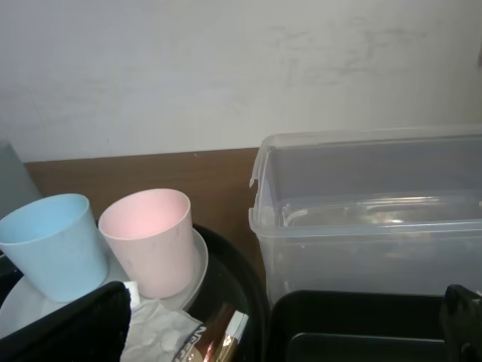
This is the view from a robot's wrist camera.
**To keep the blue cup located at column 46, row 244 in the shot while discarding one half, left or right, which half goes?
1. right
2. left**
1

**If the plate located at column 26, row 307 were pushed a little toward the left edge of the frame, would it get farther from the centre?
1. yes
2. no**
1

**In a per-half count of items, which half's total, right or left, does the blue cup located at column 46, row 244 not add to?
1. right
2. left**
1

